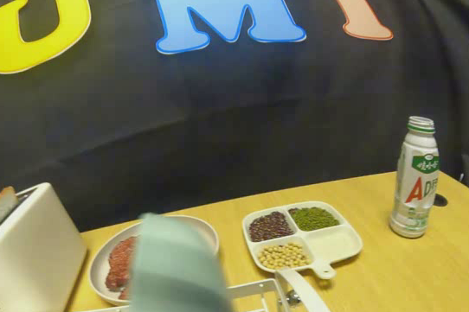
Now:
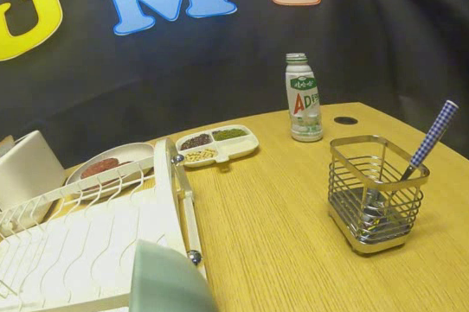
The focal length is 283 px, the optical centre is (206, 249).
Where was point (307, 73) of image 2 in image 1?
[432, 149]
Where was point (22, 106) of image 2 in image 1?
[30, 139]
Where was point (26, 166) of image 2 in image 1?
[31, 245]
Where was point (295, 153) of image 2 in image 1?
[403, 258]
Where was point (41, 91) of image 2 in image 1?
[56, 121]
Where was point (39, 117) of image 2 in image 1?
[52, 158]
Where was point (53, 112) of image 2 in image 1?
[70, 153]
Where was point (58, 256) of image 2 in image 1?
out of view
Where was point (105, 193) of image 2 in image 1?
hidden
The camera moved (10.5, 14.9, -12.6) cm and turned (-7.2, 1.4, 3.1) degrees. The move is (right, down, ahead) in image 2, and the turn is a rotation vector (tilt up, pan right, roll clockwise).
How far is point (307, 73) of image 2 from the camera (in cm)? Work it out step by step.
Match in image 1: (432, 149)
Lens distortion: too large to triangulate
Depth ≈ 36.4 cm
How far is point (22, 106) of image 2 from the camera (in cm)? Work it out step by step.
Match in image 1: (30, 139)
Lens distortion: too large to triangulate
Depth ≈ 57.6 cm
